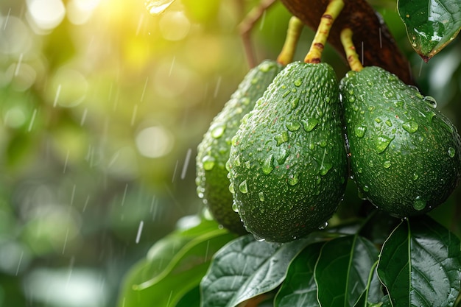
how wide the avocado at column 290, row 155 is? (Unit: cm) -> Roughly 6.4 cm.
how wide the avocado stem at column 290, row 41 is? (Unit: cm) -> Roughly 0.8 cm.
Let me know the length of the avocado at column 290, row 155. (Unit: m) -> Probably 0.100 m.
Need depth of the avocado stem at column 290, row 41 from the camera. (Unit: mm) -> Somewhere near 555 mm.
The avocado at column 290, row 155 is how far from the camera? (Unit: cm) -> It's about 46.4 cm away.
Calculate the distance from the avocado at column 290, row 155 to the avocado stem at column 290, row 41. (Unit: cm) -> It's about 11.7 cm.
